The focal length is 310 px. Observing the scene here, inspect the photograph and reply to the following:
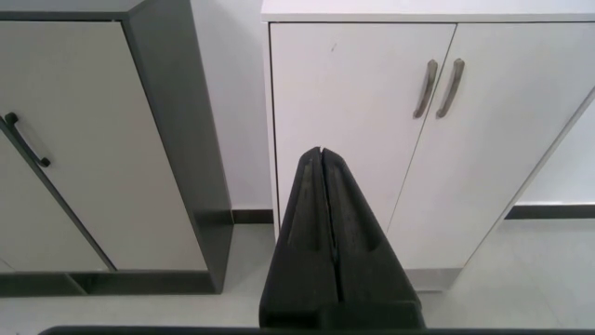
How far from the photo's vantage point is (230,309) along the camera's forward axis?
2.900ft

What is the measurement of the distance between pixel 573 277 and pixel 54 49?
1.440m

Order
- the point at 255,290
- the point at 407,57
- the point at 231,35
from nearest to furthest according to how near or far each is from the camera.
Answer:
the point at 407,57
the point at 231,35
the point at 255,290

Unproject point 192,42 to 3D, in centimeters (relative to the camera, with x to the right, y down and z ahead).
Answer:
(-22.2, -27.7, 64.1)

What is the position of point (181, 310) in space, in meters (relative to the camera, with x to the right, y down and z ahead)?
(-0.335, 0.402, 0.874)

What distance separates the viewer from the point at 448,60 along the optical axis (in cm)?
43.4

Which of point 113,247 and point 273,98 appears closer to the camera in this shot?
point 273,98

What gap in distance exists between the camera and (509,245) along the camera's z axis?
1.035 m

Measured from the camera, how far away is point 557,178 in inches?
39.61

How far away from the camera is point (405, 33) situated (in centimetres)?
40.8

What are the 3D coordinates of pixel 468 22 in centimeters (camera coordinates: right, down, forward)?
(23.1, -20.1, 40.2)

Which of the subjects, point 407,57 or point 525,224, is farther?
point 525,224

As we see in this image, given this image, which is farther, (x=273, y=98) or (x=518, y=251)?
(x=518, y=251)

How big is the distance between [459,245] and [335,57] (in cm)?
59.3

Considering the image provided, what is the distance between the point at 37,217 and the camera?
26.06 inches

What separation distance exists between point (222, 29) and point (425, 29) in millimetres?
441

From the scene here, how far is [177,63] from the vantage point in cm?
56.9

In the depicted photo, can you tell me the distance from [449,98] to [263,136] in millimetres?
506

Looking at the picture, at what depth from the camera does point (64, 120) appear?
501 millimetres

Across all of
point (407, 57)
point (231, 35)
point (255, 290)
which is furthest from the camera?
point (255, 290)

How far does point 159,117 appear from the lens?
0.505 meters

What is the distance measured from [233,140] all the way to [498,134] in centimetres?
63.1

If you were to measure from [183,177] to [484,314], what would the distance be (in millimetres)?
921
